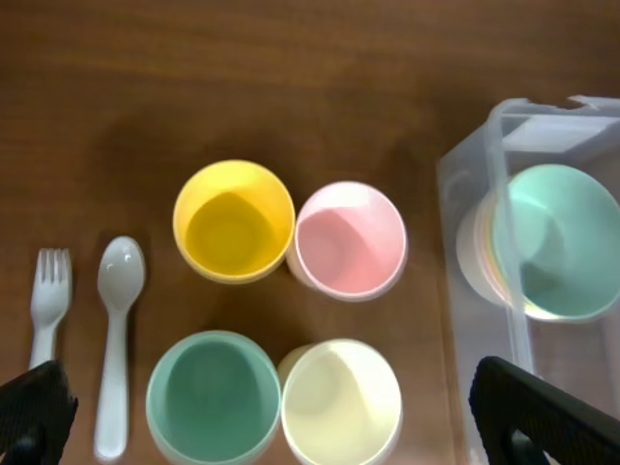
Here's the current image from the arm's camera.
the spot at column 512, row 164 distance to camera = 16 inches.
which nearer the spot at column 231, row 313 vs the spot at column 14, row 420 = The spot at column 14, row 420.
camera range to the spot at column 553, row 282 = 15 inches.
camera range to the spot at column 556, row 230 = 15 inches.
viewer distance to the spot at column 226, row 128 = 14 inches.
